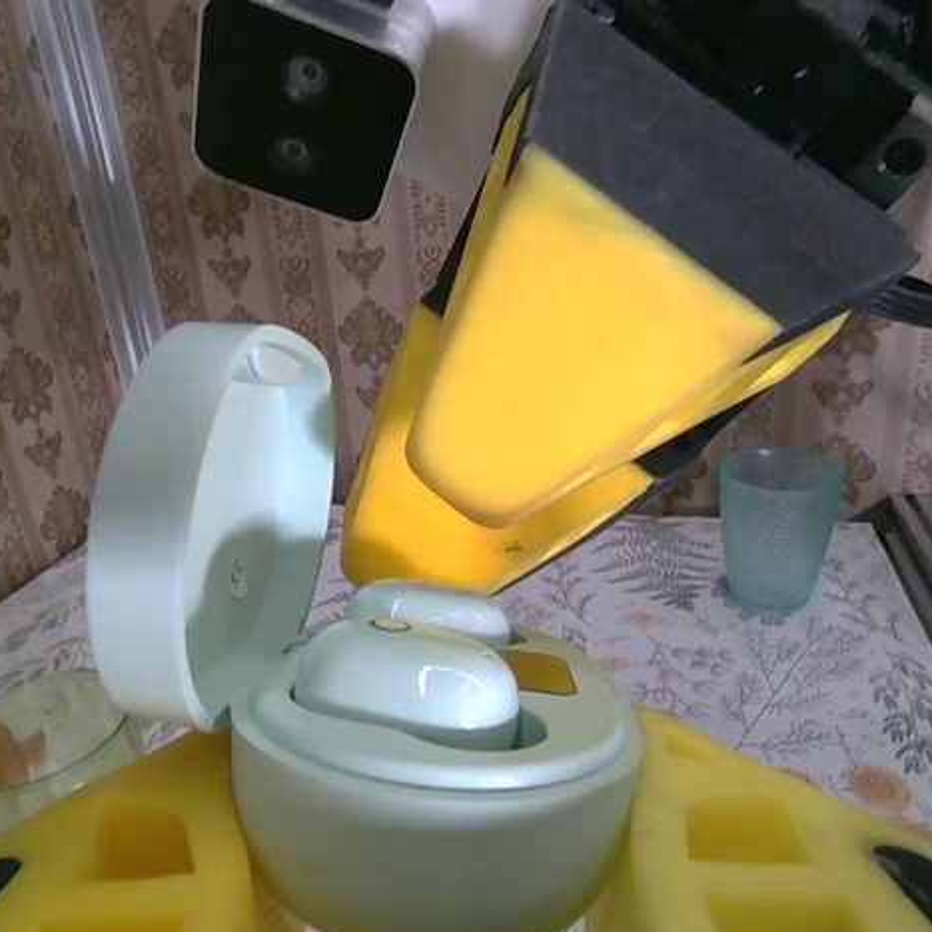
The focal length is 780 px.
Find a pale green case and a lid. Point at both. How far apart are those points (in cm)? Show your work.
Pale green case: pixel (434, 821), depth ≈ 5.7 cm
Lid: pixel (206, 529), depth ≈ 8.0 cm
Gap across the image ≈ 3.1 cm
Depth gap = 8.0 − 5.7 = 2.3 cm
Total distance = √(gap across the image² + depth gap²) = √(3.1² + 2.3²) = 3.9 cm
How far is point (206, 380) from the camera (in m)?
0.063
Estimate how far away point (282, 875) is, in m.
0.063
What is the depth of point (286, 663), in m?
0.075
